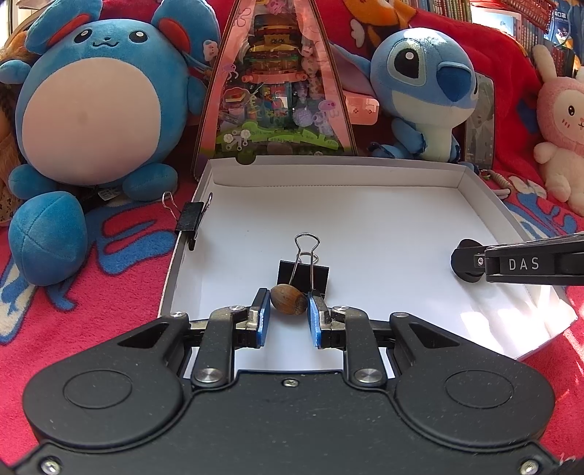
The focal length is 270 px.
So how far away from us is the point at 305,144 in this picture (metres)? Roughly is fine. That's 0.27m.
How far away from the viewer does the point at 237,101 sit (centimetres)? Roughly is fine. Roughly 25cm.
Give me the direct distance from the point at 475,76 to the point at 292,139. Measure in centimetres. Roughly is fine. Straight line: 22cm.
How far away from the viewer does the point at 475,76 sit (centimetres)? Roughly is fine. It's about 22cm away.
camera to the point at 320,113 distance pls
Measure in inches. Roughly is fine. 10in.
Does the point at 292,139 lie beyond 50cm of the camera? no
